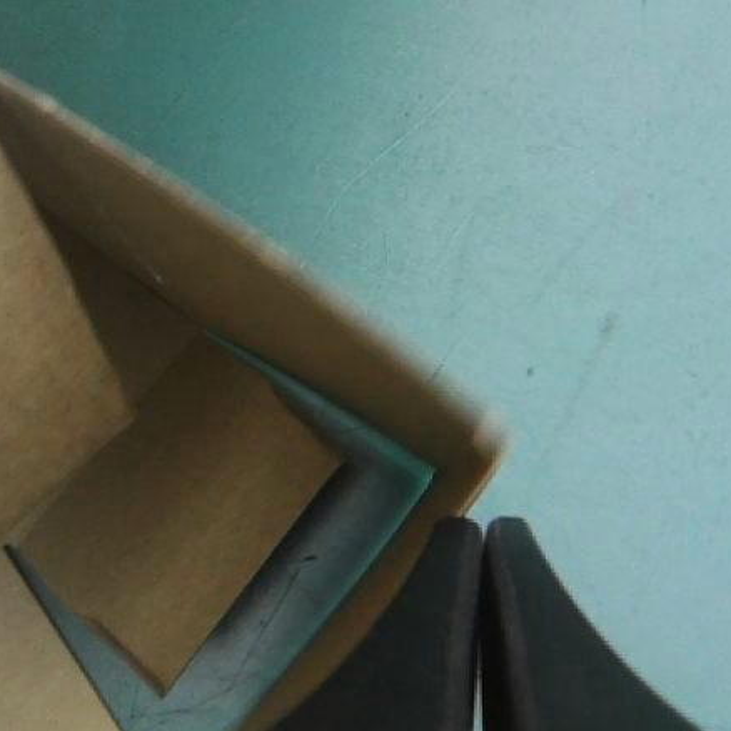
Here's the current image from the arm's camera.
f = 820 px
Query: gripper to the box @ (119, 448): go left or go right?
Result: left
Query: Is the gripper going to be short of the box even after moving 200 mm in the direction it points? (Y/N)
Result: N
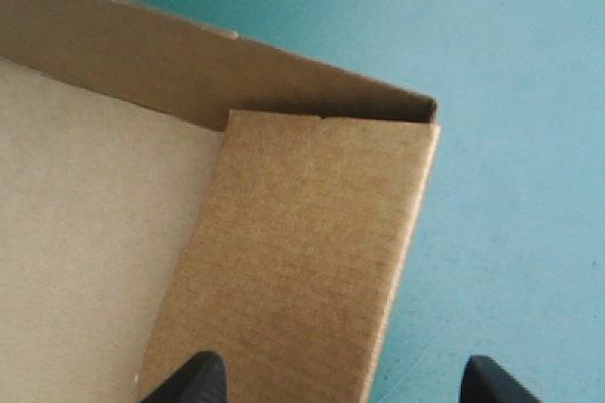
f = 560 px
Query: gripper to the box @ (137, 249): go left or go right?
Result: left
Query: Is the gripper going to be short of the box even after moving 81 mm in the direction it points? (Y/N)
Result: Y
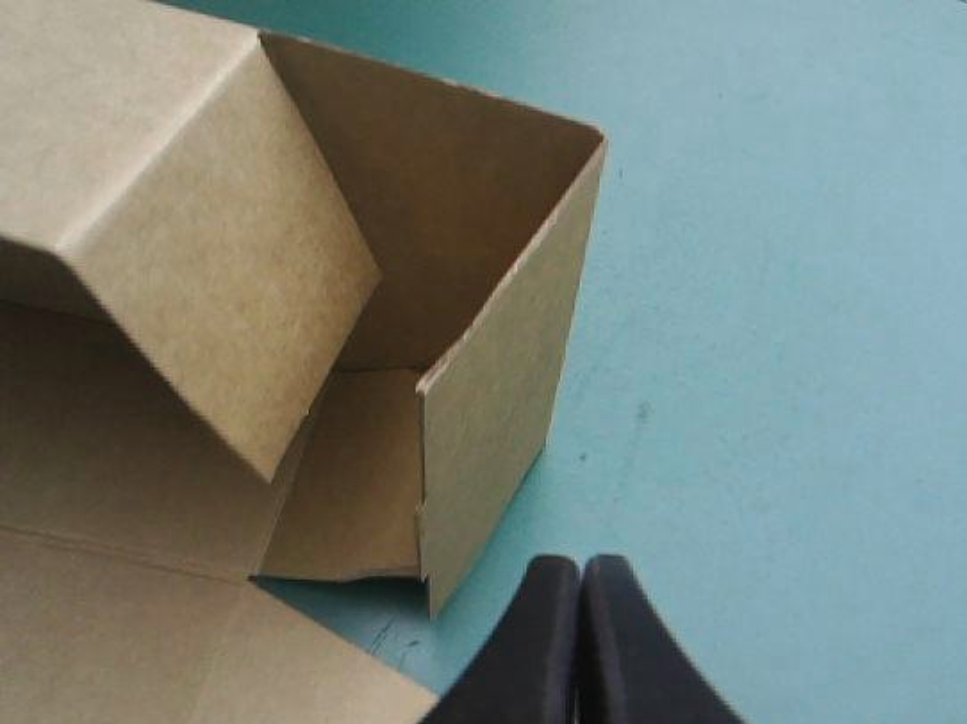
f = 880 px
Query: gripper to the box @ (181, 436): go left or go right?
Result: left
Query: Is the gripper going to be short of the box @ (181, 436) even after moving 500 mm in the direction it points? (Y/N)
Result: N
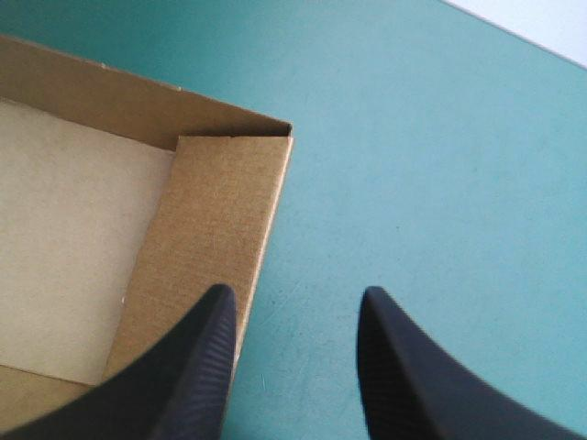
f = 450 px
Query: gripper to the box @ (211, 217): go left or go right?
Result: left
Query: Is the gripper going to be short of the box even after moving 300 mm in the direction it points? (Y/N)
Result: N
